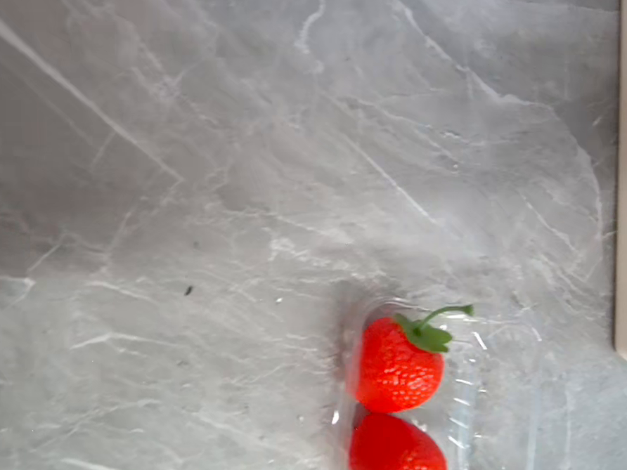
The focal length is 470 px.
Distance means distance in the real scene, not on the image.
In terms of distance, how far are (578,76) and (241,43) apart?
7.83 inches

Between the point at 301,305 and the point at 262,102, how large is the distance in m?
0.09

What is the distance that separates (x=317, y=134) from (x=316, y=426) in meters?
0.13

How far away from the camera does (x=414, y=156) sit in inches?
9.52

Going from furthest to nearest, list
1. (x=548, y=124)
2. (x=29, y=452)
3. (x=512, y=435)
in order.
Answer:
(x=548, y=124) → (x=512, y=435) → (x=29, y=452)

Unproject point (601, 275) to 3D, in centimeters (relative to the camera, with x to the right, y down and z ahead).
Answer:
(17.1, 2.3, 27.4)

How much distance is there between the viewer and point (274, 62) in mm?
224

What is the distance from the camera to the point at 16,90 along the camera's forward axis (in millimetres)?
191

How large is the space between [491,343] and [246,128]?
16.3 centimetres

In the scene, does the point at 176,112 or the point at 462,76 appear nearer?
the point at 176,112

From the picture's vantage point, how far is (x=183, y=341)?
7.90 inches

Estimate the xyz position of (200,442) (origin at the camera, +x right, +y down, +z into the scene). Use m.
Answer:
(-0.048, 0.084, 0.199)

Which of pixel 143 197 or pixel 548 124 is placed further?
pixel 548 124

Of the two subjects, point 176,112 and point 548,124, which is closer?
point 176,112

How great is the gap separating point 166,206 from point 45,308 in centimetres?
6.0

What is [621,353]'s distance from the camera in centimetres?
26.5

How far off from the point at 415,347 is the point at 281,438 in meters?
0.07

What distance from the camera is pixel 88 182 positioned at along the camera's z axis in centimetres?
19.6

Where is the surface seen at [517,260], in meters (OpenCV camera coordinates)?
(0.113, 0.014, 0.257)

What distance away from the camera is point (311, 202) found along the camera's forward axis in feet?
0.73

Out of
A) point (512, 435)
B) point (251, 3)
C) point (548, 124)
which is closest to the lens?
point (251, 3)

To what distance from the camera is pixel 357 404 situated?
222mm

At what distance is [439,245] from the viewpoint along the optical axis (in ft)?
0.80
